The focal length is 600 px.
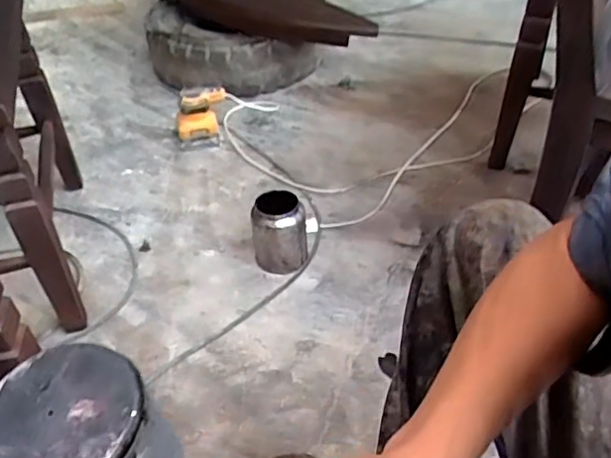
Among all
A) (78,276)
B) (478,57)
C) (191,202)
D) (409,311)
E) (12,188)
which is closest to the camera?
(409,311)

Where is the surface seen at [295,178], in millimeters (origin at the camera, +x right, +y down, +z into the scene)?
(-24, -114, 1376)

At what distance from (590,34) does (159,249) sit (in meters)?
0.860

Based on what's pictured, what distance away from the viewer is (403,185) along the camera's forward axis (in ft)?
4.307

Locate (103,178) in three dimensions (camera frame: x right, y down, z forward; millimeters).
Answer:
(-491, -122, 1447)

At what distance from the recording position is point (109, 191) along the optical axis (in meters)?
1.417

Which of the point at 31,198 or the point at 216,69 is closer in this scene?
the point at 31,198

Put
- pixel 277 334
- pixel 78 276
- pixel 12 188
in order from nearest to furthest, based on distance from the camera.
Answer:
pixel 12 188
pixel 277 334
pixel 78 276

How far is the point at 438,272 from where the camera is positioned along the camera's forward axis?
0.594 meters

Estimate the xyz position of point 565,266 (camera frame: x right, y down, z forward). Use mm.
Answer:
(175, 25, 413)

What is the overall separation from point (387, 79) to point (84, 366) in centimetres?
147.5

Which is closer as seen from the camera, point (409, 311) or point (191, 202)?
point (409, 311)

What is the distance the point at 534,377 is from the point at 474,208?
22.5 cm

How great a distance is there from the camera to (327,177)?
136.0cm

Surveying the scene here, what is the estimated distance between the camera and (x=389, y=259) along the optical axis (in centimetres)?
117.3

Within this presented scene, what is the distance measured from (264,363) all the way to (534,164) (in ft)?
2.512

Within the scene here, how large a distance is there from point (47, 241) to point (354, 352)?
530mm

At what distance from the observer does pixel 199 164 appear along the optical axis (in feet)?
4.800

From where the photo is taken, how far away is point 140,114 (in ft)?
5.535

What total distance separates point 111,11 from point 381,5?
3.558ft

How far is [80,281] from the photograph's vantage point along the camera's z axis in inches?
46.39

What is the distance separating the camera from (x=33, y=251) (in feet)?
3.048

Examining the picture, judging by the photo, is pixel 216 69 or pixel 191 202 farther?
pixel 216 69
